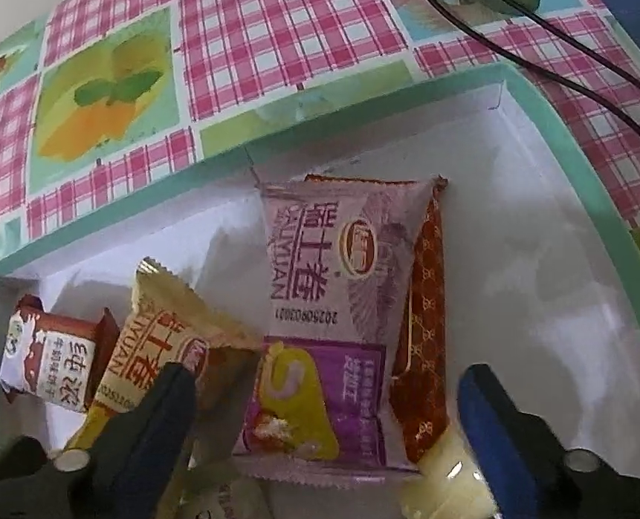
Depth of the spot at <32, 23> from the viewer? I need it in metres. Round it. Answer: 0.32 metres
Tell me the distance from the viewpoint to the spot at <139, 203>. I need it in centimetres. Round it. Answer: 20 centimetres
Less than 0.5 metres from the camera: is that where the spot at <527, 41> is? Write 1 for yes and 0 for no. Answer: 1
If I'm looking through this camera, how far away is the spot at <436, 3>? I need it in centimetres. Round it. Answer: 22 centimetres
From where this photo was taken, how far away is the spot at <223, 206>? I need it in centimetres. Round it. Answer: 21 centimetres
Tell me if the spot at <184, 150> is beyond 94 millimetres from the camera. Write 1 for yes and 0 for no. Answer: 1
